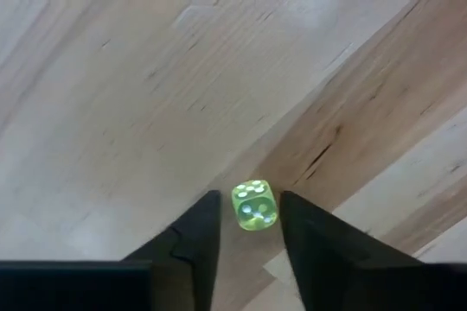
Estimate the camera's range to the yellow-green die. (Unit: m) Just the number.
0.103

Measure the width of the yellow-green die from the image. (Unit: m) Just the number.
0.016

